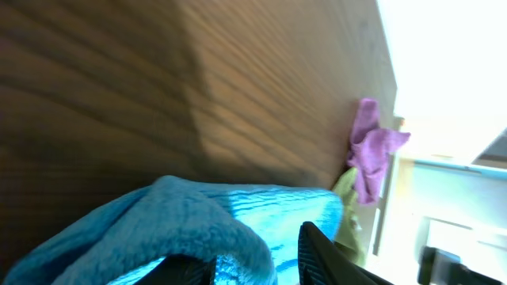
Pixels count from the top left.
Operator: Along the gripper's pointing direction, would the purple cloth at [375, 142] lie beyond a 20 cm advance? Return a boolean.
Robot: true
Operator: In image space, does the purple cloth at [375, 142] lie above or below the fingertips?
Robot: above
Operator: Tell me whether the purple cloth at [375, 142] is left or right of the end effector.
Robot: right
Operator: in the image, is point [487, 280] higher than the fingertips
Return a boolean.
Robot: false
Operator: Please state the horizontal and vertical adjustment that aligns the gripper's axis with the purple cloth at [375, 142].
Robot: 21.0 cm to the right, 12.3 cm down
